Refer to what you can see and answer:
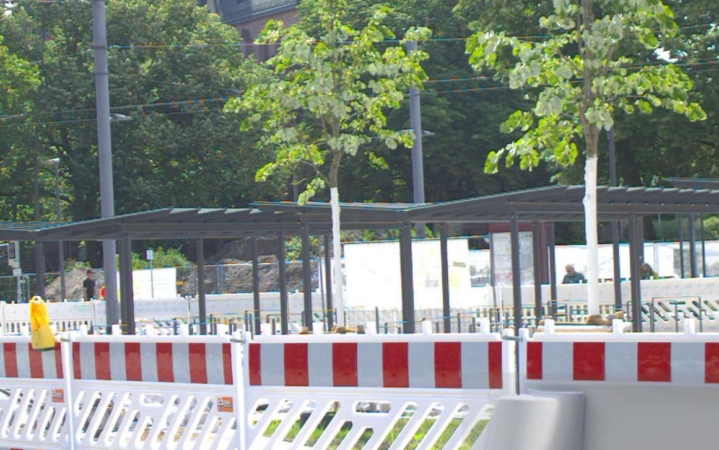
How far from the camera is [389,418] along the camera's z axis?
74.5 ft

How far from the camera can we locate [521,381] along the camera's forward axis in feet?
36.4

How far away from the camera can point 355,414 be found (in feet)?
74.6

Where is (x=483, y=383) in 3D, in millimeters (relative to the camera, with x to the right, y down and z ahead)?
(663, 841, 11337)

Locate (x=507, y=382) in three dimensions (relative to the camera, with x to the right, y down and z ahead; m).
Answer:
(0.79, 0.83, 11.27)

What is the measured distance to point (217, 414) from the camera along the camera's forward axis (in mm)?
23365

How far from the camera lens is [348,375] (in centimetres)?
1209

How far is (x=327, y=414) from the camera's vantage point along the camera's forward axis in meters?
22.7

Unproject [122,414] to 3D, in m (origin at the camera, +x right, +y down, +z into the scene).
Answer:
(-2.35, 1.86, 20.90)

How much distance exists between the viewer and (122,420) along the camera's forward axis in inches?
822

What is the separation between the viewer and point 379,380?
1195 cm

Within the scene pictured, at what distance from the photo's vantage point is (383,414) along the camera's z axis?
22663 mm
